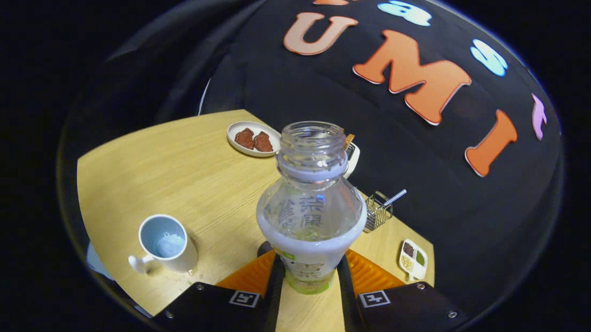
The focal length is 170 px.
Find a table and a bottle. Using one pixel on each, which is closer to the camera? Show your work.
Table: pixel (180, 167), depth ~ 34.7 cm
Bottle: pixel (310, 215), depth ~ 7.8 cm
Comparison: 7.8 < 34.7
Closer to the camera: bottle
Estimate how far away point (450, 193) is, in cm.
49.3
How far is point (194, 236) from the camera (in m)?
0.254
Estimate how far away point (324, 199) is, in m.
0.079
